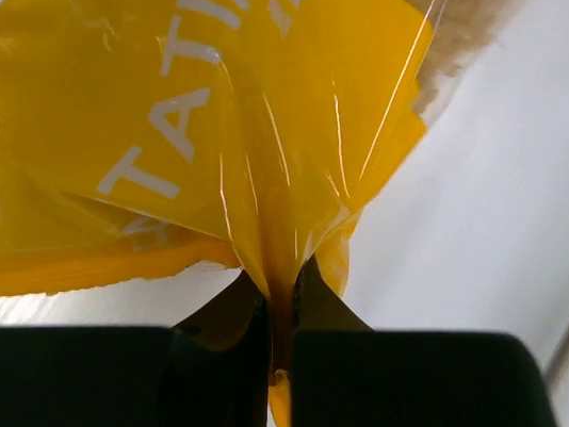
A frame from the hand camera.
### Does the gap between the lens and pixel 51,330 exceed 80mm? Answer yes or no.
No

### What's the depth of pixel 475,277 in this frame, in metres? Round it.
0.26

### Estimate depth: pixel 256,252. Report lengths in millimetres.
111

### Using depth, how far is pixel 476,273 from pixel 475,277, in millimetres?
3

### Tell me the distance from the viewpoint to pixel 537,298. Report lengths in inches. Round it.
11

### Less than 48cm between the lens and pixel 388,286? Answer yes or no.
Yes

